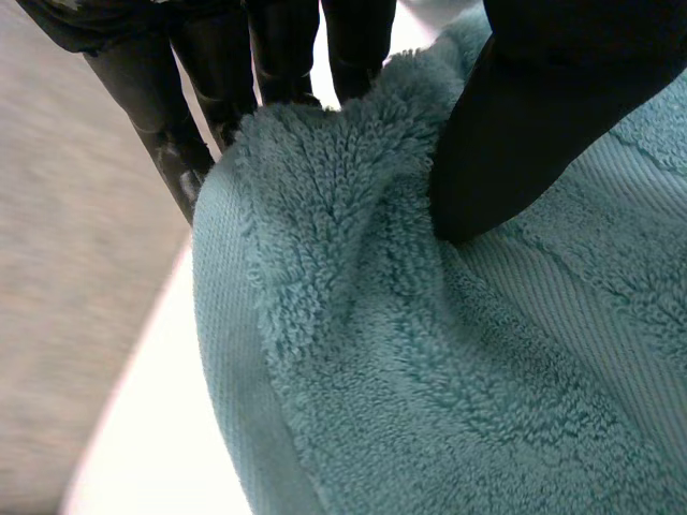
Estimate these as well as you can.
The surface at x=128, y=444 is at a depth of 47.2 centimeters.
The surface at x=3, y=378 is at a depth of 51.1 centimeters.
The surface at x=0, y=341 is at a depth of 50.4 centimeters.
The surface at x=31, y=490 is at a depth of 54.3 centimeters.
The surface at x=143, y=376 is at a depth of 52.6 centimeters.
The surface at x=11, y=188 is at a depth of 48.7 centimeters.
